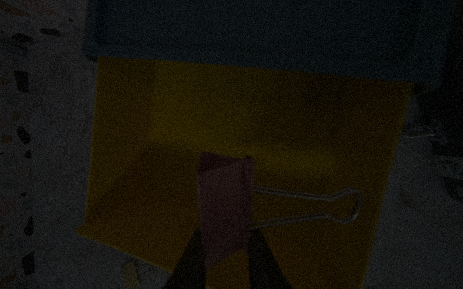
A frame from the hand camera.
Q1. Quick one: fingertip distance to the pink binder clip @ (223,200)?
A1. 2.9 centimetres

